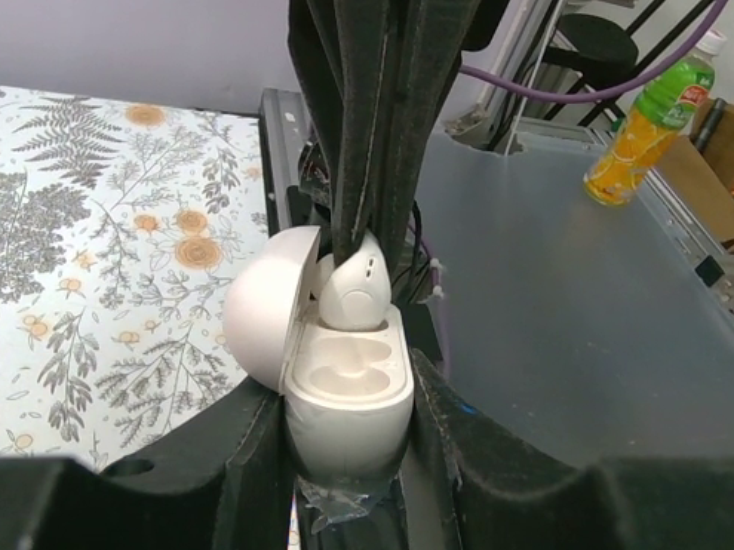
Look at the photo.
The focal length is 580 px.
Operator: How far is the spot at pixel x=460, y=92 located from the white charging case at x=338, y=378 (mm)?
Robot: 720 mm
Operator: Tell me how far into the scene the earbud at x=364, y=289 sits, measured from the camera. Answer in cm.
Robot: 12.9 cm
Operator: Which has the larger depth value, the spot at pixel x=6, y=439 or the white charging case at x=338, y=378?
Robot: the spot at pixel x=6, y=439
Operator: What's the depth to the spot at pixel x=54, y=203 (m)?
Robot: 0.501 m
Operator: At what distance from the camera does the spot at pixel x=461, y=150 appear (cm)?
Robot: 75.7 cm
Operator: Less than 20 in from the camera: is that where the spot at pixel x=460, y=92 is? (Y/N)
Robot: N
